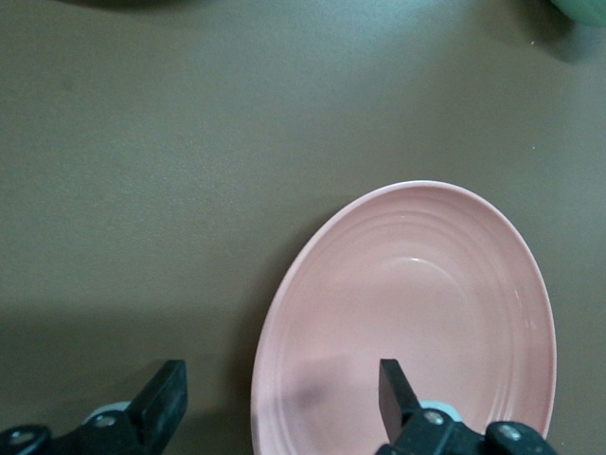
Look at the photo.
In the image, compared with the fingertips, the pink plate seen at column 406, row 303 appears higher.
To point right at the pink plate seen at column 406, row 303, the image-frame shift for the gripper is up.
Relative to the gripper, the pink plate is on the right.
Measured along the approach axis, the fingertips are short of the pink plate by 0.046 m.
